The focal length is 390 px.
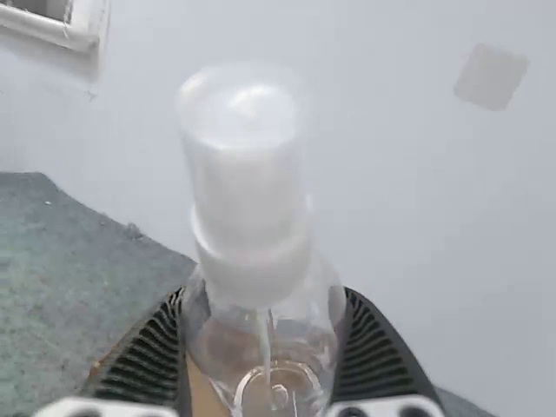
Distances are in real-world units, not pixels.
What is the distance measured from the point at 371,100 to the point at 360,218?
15.1 cm

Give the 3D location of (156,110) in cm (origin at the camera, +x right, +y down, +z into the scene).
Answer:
(-20.0, -15.2, 60.5)

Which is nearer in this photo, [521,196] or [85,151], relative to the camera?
[521,196]

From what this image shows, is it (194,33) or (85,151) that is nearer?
(194,33)

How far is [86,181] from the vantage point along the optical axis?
2.280 feet

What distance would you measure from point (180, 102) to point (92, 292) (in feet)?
0.956

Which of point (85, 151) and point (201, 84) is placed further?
point (85, 151)

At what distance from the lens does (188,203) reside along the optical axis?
62.0 centimetres

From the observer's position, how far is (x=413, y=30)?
44.6 centimetres

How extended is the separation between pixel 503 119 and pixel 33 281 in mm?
571

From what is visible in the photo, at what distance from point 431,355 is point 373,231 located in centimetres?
18.0

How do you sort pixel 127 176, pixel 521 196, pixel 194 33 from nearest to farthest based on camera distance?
pixel 521 196 → pixel 194 33 → pixel 127 176

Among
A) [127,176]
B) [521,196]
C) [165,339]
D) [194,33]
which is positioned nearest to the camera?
[165,339]

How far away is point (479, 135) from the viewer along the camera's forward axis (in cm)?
44.3

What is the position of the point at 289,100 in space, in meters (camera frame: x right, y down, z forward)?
(0.004, -0.144, 0.519)

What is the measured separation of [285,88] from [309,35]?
0.231ft

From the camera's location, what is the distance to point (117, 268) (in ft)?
1.788

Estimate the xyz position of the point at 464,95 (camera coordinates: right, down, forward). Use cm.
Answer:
(20.0, -12.7, 44.1)

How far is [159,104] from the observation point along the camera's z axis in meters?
0.600

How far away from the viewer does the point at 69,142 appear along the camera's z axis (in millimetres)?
690

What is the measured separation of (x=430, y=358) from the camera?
0.519 m

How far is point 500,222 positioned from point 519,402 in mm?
229

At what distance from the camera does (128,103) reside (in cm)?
62.2
